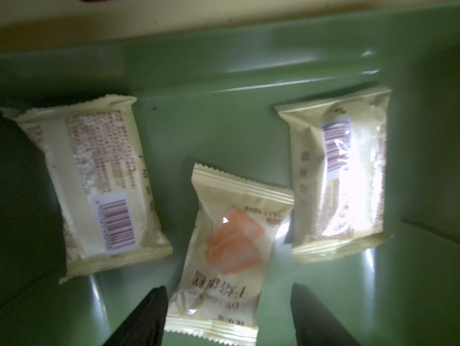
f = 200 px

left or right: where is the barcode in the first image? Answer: left
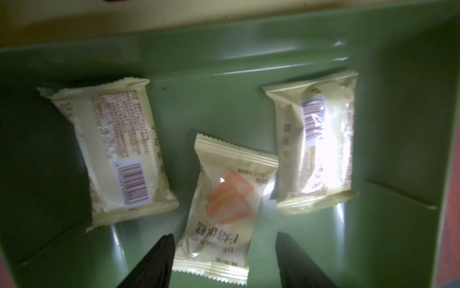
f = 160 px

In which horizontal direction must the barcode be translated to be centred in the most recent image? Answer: right
